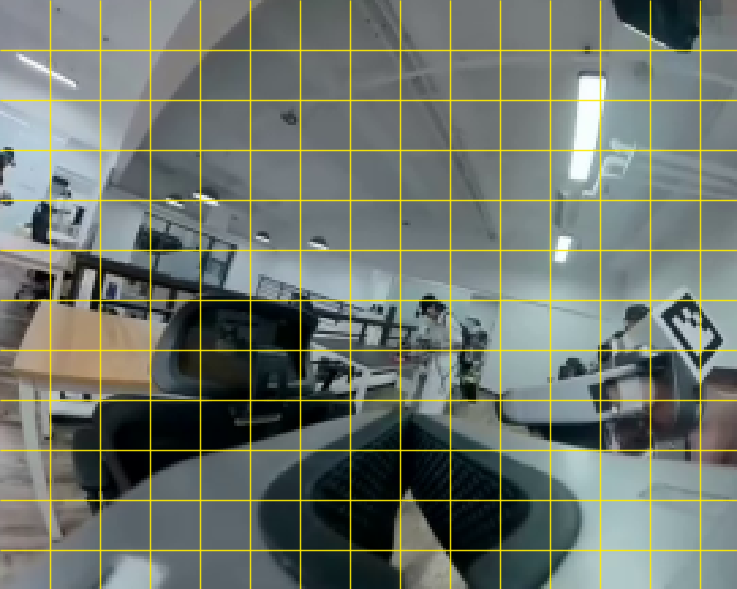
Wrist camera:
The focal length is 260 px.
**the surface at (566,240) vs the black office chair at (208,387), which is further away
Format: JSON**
{"value": "surface at (566,240)"}

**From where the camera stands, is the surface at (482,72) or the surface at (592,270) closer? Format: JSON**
{"value": "surface at (482,72)"}

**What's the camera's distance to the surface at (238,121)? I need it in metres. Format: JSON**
{"value_m": 3.86}

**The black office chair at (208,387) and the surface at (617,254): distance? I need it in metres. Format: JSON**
{"value_m": 5.66}

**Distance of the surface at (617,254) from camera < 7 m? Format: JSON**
{"value": true}

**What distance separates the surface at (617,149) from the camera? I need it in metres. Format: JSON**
{"value_m": 1.29}

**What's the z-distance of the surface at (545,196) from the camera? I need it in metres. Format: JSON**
{"value_m": 3.33}

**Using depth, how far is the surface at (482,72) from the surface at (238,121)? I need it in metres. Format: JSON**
{"value_m": 3.96}

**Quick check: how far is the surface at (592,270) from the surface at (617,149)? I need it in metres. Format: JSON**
{"value_m": 4.13}

